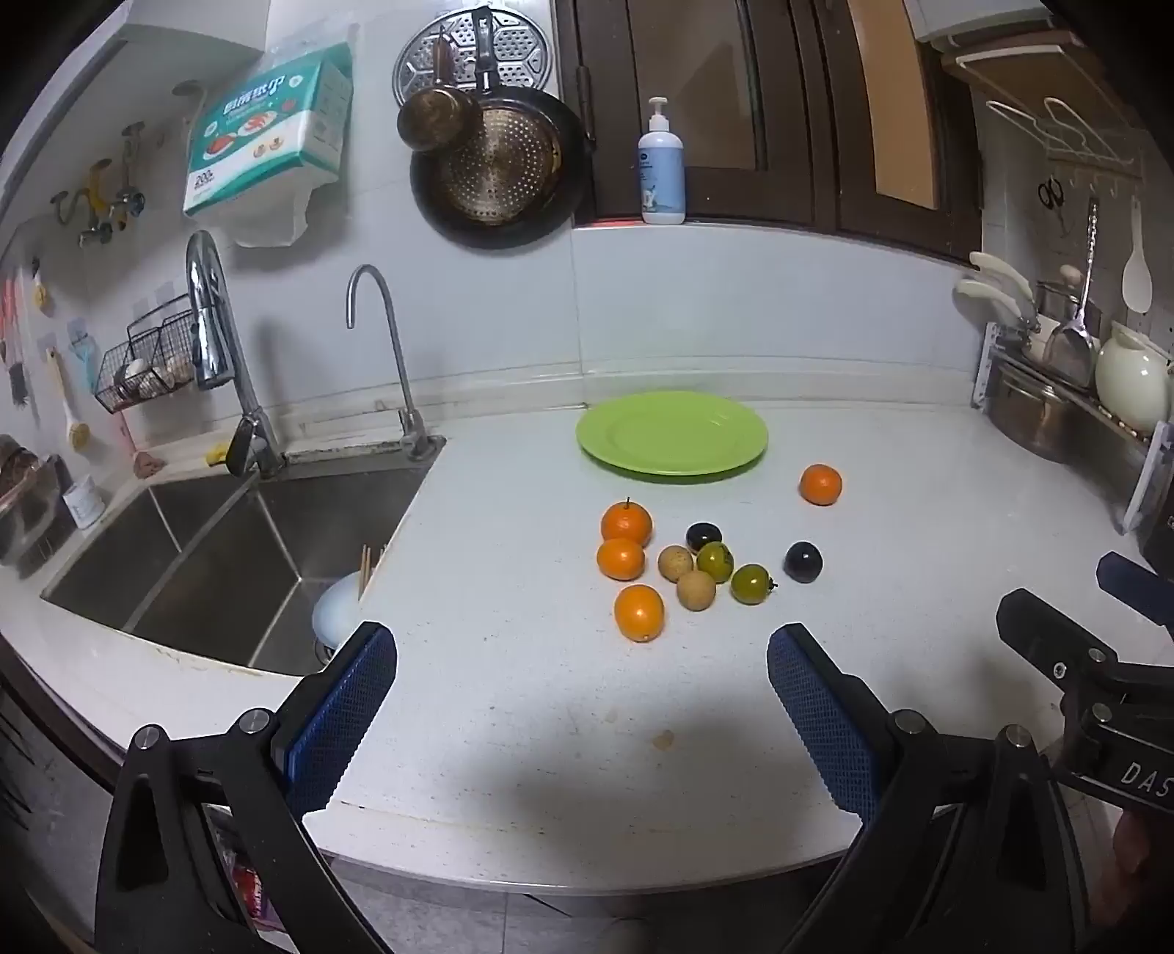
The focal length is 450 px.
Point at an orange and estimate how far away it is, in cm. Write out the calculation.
Pixel: (637, 604)
Opposite edges: (639, 584), (639, 641)
Size in pixels = 641 − 584 = 57 px
Real size ≈ 3.6 cm
Distance from the camera = focal length × real size / size in pixels = 450 × 3.6 / 57 = 28.4 cm
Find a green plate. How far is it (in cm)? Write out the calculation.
Pixel: (658, 432)
Opposite edges: (576, 434), (767, 434)
Size in pixels = 767 − 576 = 191 px
Real size ≈ 21.5 cm
Distance from the camera = focal length × real size / size in pixels = 450 × 21.5 / 191 = 50.7 cm
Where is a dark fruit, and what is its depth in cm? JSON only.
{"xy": [805, 561], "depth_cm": 29.8}
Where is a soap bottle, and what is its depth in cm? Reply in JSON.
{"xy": [662, 150], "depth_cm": 43.7}
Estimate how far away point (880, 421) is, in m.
0.531
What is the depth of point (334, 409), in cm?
62.0
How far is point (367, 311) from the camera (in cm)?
54.9
